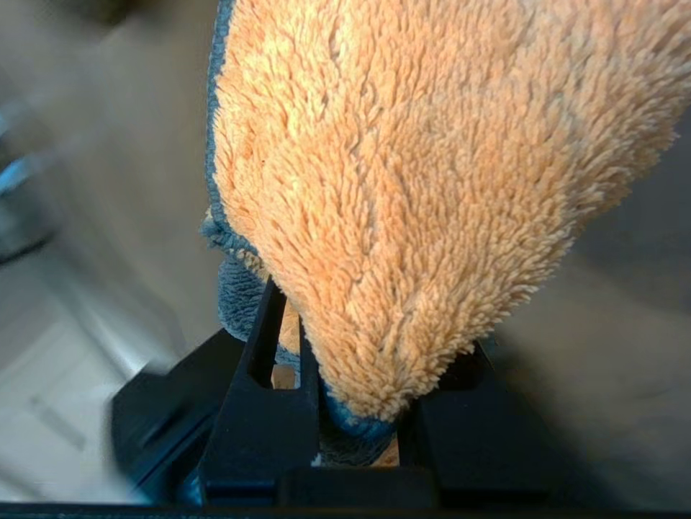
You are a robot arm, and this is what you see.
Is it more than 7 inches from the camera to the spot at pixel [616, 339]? Yep
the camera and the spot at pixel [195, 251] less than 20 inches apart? Nope
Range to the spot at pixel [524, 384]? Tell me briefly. Its depth is about 15.0 inches.
